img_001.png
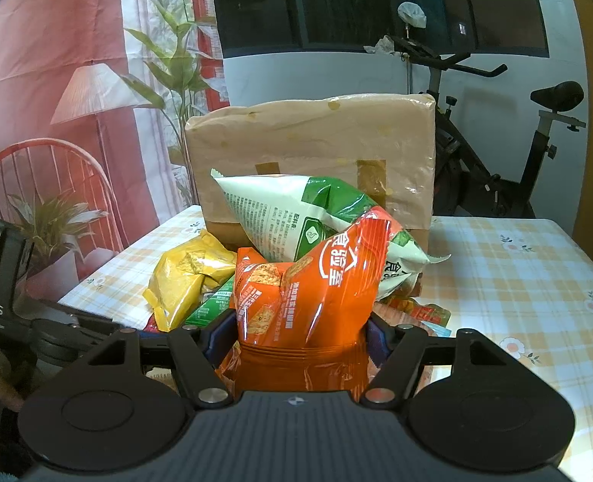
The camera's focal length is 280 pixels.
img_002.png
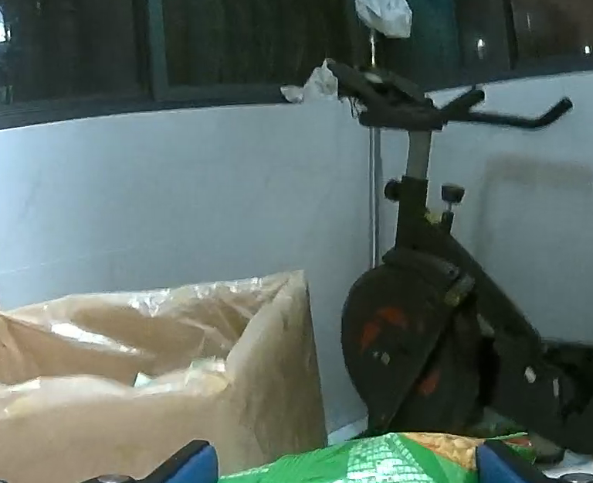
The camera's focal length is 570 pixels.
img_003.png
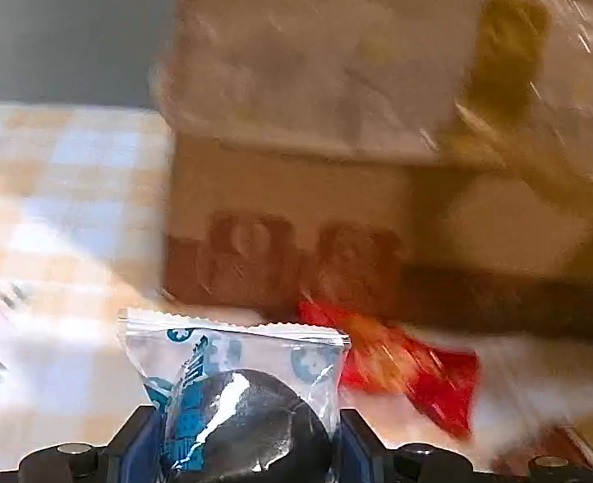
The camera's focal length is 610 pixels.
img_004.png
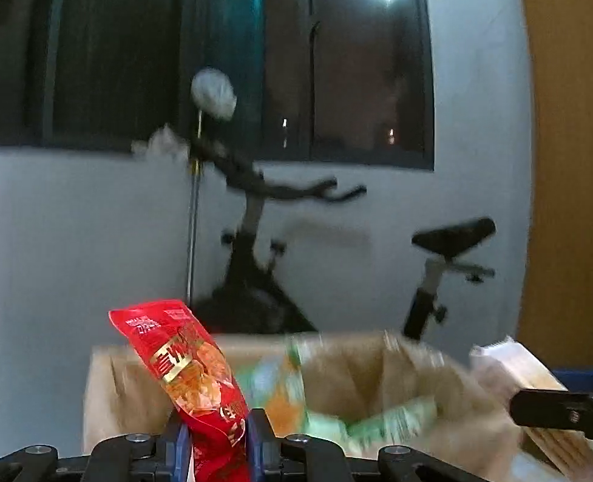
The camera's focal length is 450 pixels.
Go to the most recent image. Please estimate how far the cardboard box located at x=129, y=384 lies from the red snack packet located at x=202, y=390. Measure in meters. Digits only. 0.279
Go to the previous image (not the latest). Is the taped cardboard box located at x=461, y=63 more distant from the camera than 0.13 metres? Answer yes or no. yes
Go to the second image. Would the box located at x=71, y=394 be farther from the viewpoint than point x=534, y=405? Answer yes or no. no
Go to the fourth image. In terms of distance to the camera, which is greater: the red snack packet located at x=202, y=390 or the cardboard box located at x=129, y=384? cardboard box
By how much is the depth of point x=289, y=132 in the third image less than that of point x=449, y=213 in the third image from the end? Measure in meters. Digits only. 1.034
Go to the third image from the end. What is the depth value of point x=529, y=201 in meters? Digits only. 1.351
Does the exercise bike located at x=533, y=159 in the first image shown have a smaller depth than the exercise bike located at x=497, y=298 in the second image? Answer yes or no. yes
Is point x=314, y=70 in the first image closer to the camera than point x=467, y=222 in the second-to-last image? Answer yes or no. no
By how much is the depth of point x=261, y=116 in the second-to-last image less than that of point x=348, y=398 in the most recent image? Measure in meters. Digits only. 0.212
